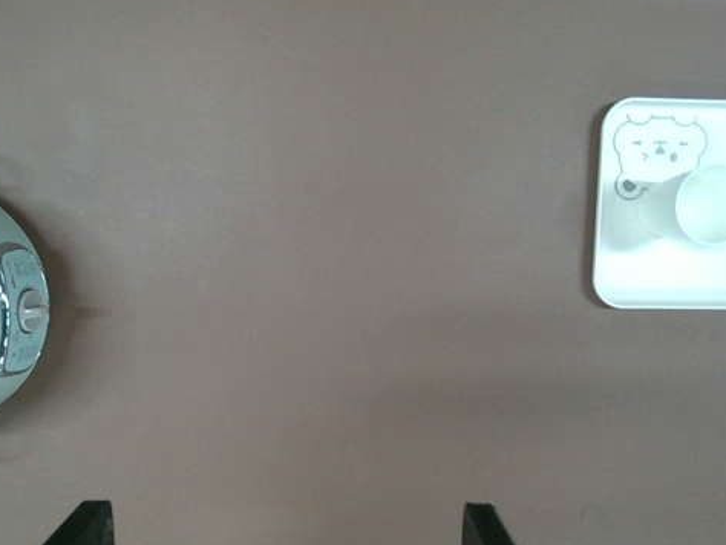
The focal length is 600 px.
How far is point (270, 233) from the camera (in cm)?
62.7
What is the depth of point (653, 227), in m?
0.630
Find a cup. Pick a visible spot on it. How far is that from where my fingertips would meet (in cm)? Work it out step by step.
Where the fingertips would meet: at (287, 535), depth ≈ 16.4 cm
Cup: at (703, 205), depth ≈ 58.2 cm
Forward = object depth - fingertip depth = 58.2 - 16.4 = 41.8 cm
Right of the fingertips ≈ 38.5 cm
Down from the fingertips ≈ -16.7 cm
Distance = sqrt(forward^2 + right^2 + down^2) = sqrt(41.8^2 + 38.5^2 + (-16.7)^2) = 59.2 cm
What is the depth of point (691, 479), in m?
0.673
